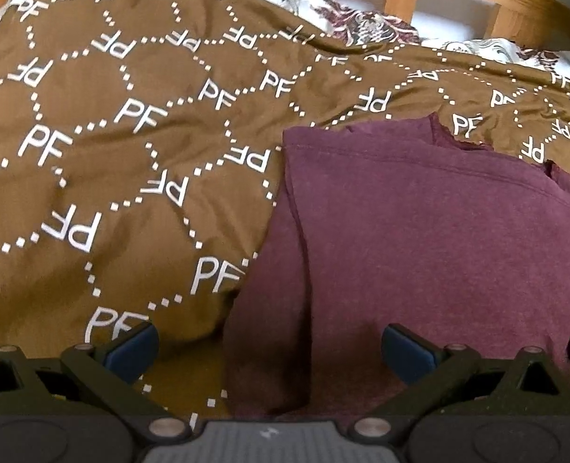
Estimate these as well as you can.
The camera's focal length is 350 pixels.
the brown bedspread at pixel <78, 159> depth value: 8 in.
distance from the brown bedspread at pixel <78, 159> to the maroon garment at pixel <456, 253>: 11 in.
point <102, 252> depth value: 7 in.
